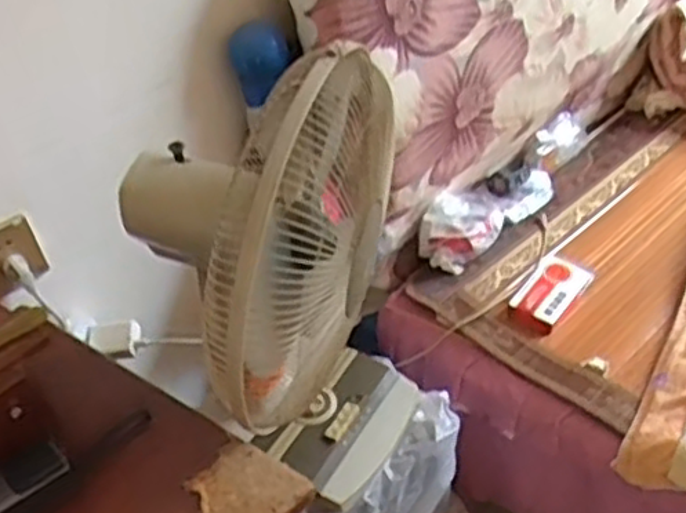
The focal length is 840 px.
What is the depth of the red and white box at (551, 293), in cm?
139.3
